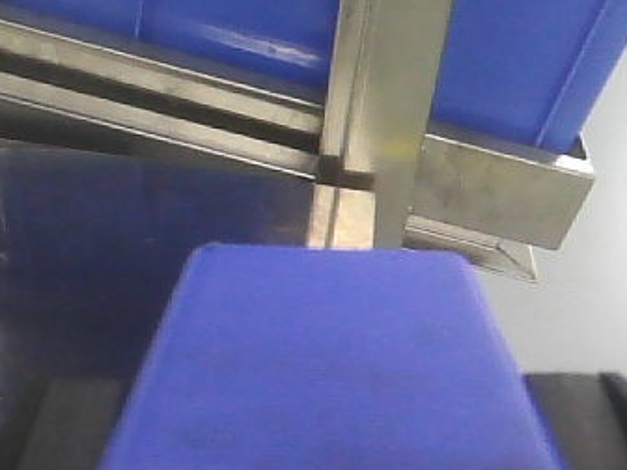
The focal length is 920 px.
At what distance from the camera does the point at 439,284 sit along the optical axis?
130 mm

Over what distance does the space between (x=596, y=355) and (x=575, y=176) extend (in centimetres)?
102.2

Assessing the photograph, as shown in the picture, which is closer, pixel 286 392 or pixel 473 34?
pixel 286 392

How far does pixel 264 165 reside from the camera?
59.2cm

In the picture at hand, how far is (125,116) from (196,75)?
5.3cm

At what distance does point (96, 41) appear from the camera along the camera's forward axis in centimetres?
59.8

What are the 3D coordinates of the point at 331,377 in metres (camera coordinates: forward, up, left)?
(0.104, -0.016, -0.002)

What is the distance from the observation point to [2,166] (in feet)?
1.805

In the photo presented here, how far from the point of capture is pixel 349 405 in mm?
98

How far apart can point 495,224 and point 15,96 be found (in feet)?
1.097

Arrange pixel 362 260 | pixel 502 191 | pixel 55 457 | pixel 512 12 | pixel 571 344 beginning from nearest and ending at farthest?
1. pixel 55 457
2. pixel 362 260
3. pixel 512 12
4. pixel 502 191
5. pixel 571 344

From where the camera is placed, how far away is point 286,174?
1.940 ft

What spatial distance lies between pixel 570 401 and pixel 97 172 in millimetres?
476

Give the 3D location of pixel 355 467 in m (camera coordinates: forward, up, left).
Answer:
(0.086, -0.021, -0.004)

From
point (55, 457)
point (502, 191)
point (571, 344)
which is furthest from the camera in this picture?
point (571, 344)

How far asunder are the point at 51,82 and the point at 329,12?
18.9 cm

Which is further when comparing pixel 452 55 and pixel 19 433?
pixel 452 55

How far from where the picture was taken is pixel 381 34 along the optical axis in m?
0.527

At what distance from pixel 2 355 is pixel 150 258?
9.8 cm

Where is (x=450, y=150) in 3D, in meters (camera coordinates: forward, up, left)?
(0.620, 0.058, -0.093)

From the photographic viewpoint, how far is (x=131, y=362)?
0.438 meters

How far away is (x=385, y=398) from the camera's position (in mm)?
100

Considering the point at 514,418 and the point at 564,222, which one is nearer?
the point at 514,418
